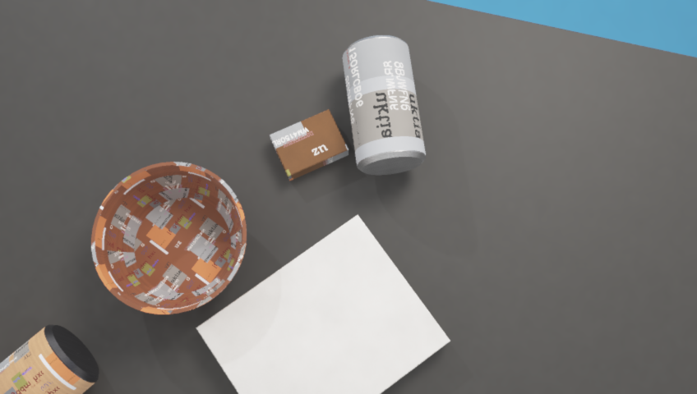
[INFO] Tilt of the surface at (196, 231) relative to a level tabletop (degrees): 0
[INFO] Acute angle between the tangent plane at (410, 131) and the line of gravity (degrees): 55
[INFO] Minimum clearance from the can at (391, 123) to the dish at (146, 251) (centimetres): 11.5
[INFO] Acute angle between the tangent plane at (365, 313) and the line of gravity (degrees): 90
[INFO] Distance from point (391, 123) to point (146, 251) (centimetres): 26.5
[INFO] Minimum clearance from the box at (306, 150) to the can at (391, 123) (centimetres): 0.8
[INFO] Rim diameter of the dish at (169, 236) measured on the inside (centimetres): 13.2
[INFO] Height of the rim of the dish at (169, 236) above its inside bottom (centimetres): 4.9
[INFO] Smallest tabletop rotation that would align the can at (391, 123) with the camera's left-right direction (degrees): 83
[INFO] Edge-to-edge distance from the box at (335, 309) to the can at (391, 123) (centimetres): 4.2
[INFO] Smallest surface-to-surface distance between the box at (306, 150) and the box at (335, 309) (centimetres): 6.3
